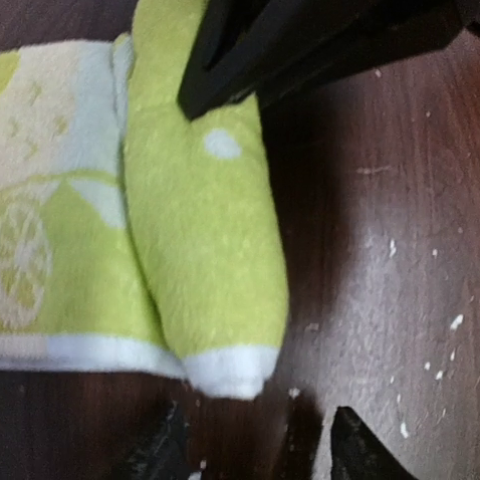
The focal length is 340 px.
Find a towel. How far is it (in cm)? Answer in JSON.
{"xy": [198, 189], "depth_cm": 7.6}
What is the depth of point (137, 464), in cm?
6.1
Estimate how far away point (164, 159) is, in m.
0.081
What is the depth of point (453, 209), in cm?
12.9
